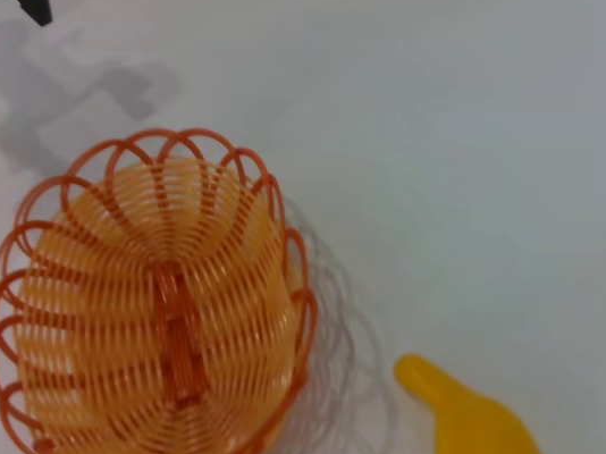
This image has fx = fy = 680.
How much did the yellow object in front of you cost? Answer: Can't tell from a photo.
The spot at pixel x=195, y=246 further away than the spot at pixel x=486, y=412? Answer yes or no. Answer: Yes
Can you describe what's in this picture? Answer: An oval woven basket with a looped orange-brown rim sits on a pale surface, with part of a smooth yellow object near the bottom edge.
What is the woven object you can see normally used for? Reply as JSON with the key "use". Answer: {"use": "holding or serving items such as bread or fruit"}
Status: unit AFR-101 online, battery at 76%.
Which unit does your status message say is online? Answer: The unit online is AFR-101.
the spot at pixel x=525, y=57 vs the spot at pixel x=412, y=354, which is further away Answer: The spot at pixel x=525, y=57
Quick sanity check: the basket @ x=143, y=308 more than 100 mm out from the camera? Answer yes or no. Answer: Yes
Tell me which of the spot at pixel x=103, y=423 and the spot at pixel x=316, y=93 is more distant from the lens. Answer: The spot at pixel x=316, y=93
